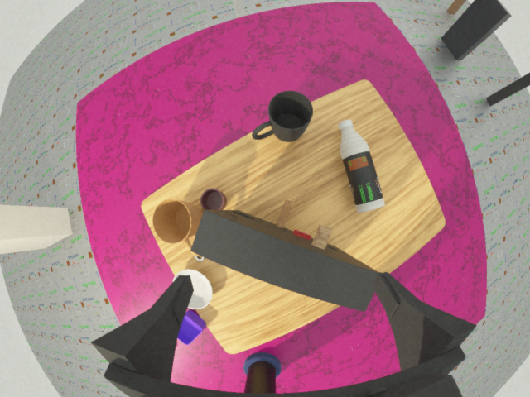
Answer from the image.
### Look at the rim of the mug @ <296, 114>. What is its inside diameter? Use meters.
Approximately 0.076 metres

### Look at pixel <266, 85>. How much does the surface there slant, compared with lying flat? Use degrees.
Approximately 0°

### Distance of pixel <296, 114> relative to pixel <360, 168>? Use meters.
Approximately 0.175 metres

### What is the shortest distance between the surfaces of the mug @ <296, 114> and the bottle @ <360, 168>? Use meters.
Approximately 0.065 metres

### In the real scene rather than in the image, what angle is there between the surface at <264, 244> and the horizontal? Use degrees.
Approximately 0°

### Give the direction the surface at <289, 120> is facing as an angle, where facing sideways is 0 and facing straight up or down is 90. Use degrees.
Approximately 90°

